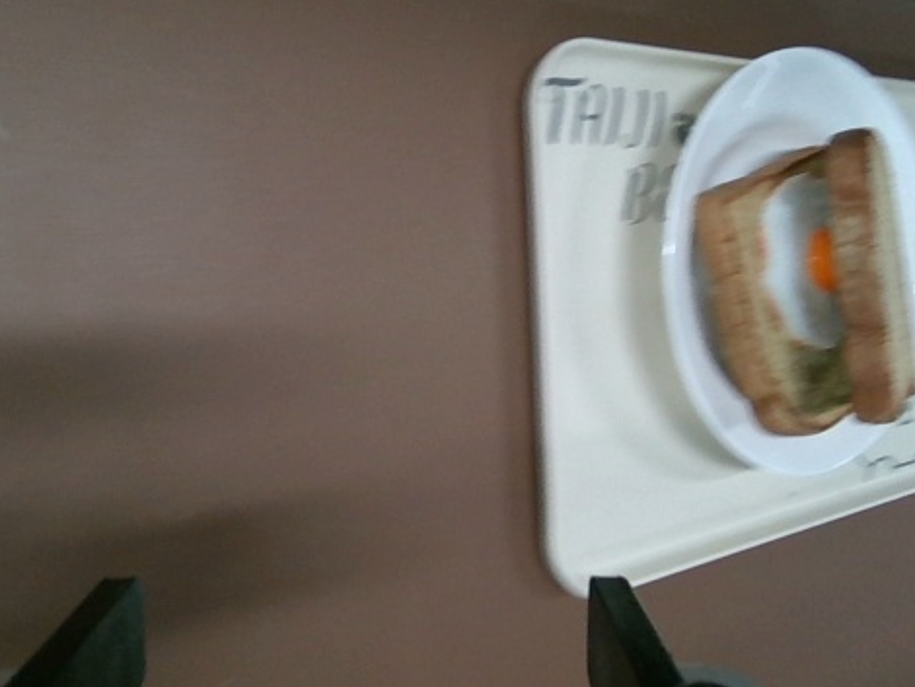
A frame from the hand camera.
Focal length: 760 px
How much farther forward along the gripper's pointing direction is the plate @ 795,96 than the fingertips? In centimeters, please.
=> Around 25.4 cm
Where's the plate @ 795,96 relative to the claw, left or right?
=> Right
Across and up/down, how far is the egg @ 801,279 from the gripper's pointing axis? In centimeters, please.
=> 20.4 cm to the right, 5.8 cm up
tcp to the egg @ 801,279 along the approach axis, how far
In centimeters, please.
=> Around 21.9 cm
